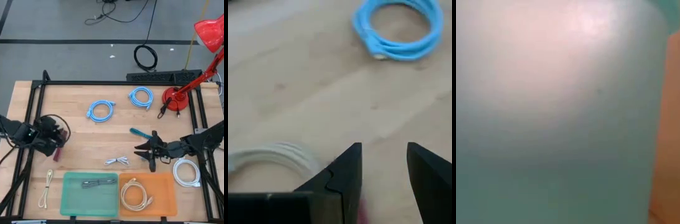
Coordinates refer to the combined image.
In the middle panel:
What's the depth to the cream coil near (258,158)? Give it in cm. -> around 22.6cm
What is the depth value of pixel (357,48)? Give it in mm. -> around 290mm
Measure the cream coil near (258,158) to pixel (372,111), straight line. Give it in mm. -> around 137mm
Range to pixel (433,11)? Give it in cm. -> around 29.2cm
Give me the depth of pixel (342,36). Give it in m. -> around 0.300m
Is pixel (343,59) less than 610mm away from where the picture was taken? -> yep
